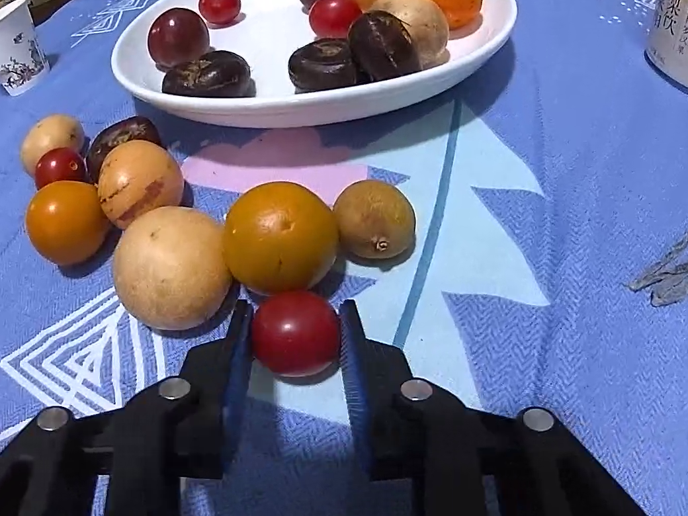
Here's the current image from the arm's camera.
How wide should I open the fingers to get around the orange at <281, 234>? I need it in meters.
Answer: Close to 0.035 m.
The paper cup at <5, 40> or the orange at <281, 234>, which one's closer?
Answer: That would be the orange.
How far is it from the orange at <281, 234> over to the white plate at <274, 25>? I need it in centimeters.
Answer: ~20.6 cm
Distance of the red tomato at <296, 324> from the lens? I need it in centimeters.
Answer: 10.9 cm, roughly.
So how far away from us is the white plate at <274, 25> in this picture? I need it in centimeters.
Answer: It's roughly 26.8 cm from the lens.
